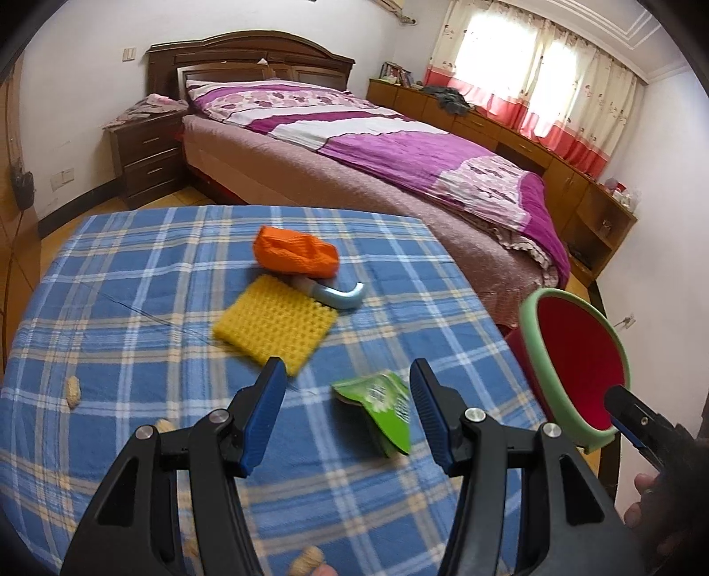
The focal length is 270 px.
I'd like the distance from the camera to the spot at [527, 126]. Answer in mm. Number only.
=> 2134
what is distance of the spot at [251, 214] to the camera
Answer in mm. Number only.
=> 339
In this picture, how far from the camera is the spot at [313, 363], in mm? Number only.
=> 212
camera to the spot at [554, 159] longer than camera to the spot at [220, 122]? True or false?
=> True
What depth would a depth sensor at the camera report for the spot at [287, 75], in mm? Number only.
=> 1689
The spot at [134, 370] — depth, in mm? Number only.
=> 161
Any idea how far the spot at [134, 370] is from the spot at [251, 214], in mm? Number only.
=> 248
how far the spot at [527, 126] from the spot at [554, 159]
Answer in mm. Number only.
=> 538
